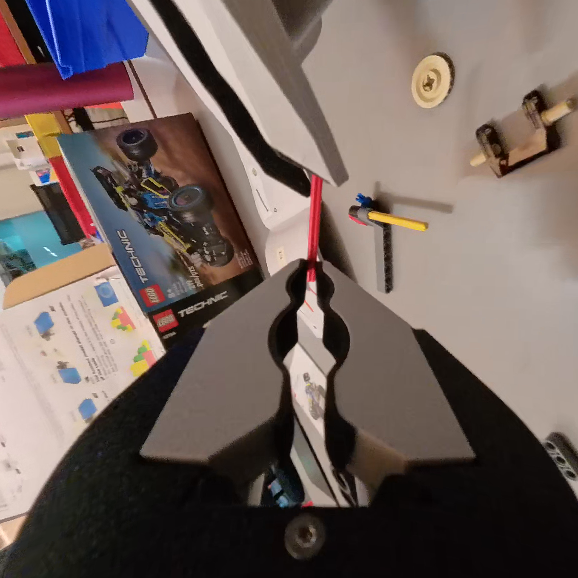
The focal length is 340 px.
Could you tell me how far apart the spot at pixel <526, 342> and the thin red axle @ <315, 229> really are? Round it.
13cm
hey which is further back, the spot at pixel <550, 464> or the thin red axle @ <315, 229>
The thin red axle @ <315, 229>
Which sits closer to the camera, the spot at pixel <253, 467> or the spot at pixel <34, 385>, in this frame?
The spot at pixel <253, 467>
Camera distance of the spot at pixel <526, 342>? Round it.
17cm
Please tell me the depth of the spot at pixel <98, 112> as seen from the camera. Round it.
233cm
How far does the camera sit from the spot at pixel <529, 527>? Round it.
5cm
